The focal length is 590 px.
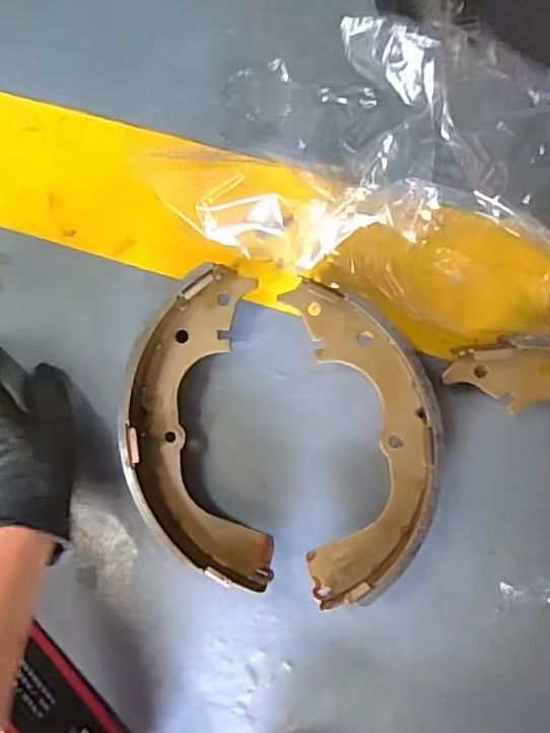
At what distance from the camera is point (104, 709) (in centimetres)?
49.0

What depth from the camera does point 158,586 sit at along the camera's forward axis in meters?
0.492

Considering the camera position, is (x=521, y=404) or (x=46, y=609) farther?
(x=46, y=609)

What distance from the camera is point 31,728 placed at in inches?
16.91

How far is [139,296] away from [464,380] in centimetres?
26.5

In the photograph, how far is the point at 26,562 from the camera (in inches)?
15.22

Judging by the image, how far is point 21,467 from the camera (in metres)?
0.421

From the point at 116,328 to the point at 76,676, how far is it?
0.293 meters

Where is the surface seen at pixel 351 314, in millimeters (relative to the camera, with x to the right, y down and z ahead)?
(55, -38, 420)

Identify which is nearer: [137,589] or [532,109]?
[532,109]

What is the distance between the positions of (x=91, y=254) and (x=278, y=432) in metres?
0.212

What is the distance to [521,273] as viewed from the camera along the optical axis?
16.41 inches

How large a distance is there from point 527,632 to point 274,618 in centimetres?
19.3

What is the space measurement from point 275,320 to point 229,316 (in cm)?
3.8

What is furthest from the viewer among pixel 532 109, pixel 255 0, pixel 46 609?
pixel 46 609

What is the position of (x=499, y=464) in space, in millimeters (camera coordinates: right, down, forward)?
(164, 72, 428)

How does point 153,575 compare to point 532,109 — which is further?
point 153,575

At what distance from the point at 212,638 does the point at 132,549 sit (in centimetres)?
9.9

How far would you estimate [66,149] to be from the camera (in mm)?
477

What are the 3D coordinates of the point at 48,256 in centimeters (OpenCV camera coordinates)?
(-18.9, -9.2, 48.8)

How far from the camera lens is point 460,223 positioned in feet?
1.387

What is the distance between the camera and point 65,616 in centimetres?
49.5

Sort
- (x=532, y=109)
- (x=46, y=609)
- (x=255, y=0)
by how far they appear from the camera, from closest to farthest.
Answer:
(x=532, y=109) < (x=255, y=0) < (x=46, y=609)
